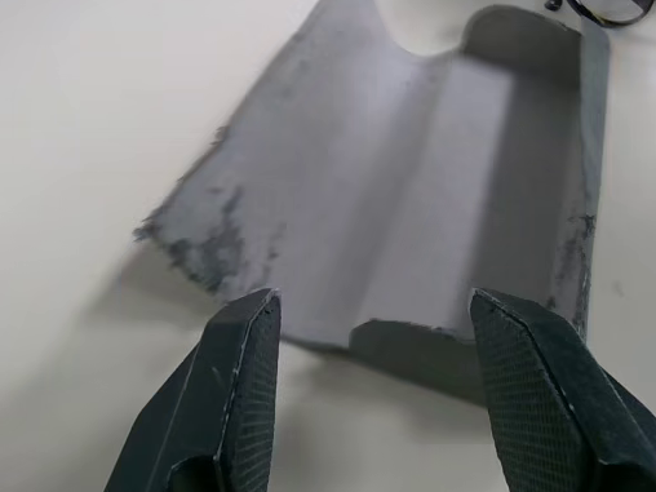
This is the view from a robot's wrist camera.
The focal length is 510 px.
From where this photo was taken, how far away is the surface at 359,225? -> Its depth is about 17.9 cm.
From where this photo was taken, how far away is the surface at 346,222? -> Its depth is about 18.0 cm.
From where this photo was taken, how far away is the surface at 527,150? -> Its depth is about 20.0 cm.
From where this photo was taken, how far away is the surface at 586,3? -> Its depth is about 24.5 cm.
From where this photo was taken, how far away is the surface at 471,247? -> Its depth is about 17.4 cm.
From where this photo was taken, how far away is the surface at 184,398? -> Its depth is about 6.6 cm.
